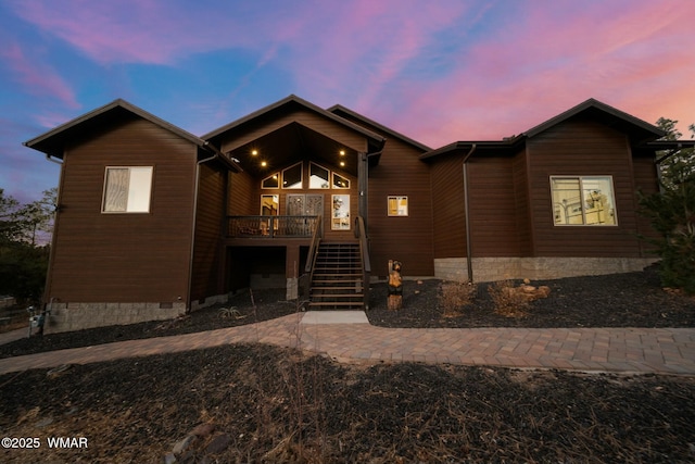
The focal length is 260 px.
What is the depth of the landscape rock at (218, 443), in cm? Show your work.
Opposite edges: (206, 452), (230, 436)
Real size ≈ 24.1 cm
Size in the image = √((230 − 206)² + (452 − 436)²) = 29 px
Distance = focal length × real size / size in the image = 260 × 24.1 / 29 = 216.1 cm
